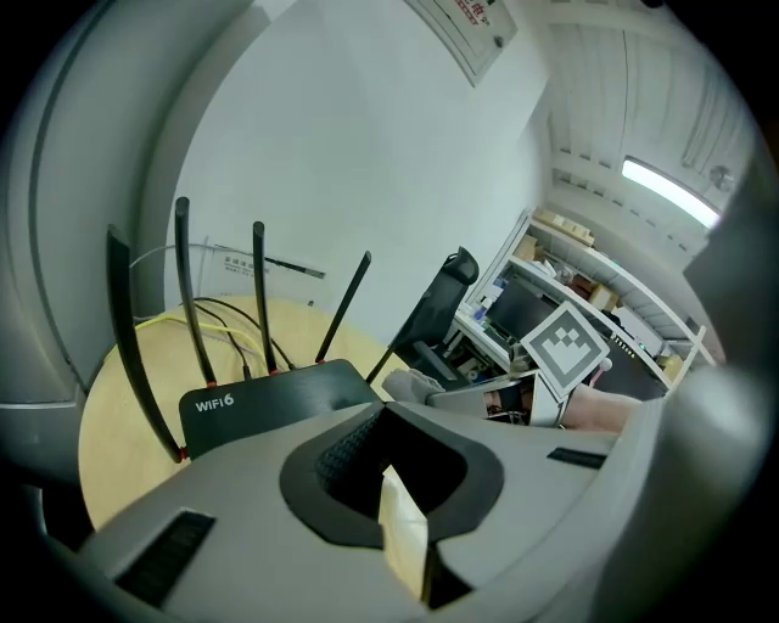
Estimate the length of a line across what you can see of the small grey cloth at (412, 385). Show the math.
Real size ≈ 7.9 cm
Opposite edges: (382, 382), (443, 389)
Size in pixels = sqrt((443 - 382)^2 + (389 - 382)^2) = 61 px
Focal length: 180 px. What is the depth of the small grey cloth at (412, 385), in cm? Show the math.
Depth = focal length * real size / size in pixels = 180 * 7.9 / 61 = 23.3 cm
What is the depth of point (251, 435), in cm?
13.6
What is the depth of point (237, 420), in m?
0.139
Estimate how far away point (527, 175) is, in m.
1.178
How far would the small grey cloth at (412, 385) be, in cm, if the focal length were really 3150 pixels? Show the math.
Depth = focal length * real size / size in pixels = 3150 * 7.9 / 61 = 408.0 cm
